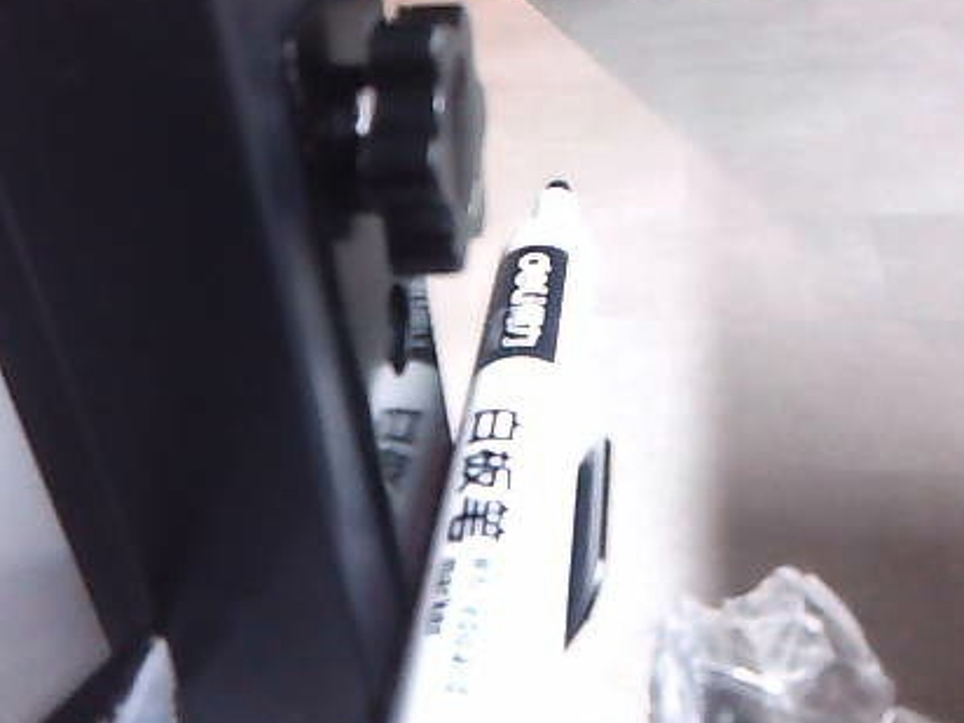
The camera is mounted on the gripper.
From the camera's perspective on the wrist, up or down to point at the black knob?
up

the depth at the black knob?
~8 cm

